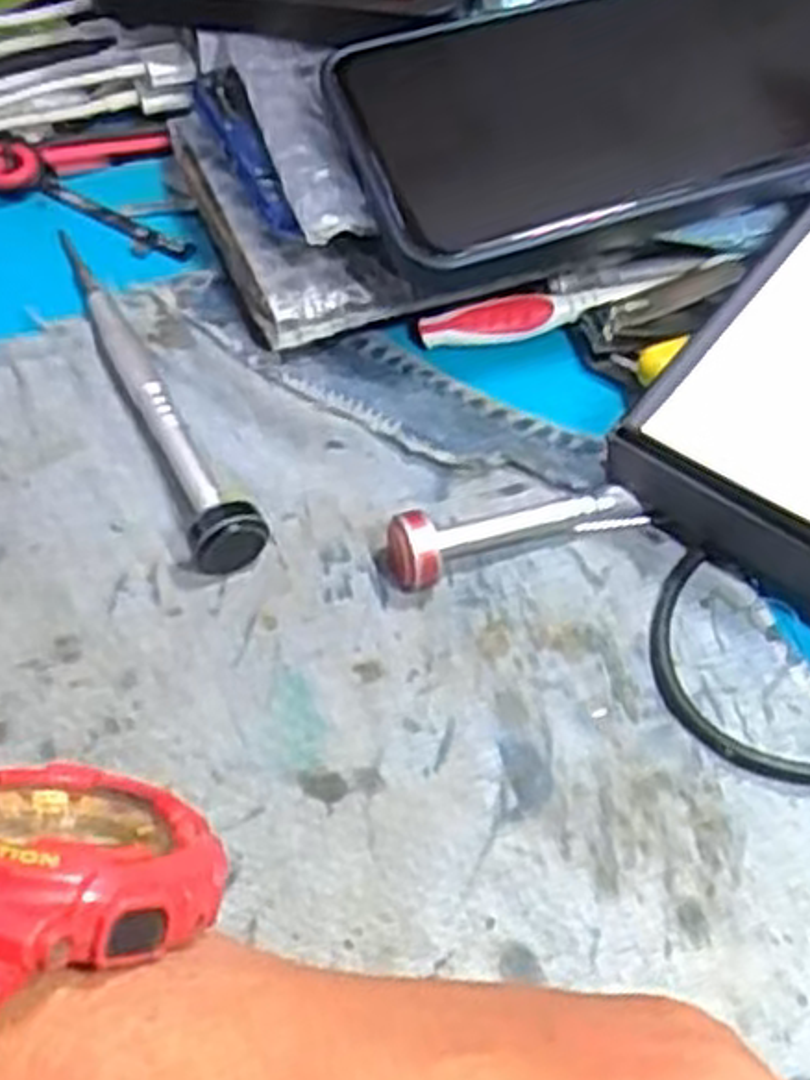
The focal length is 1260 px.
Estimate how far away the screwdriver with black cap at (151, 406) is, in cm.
31.2
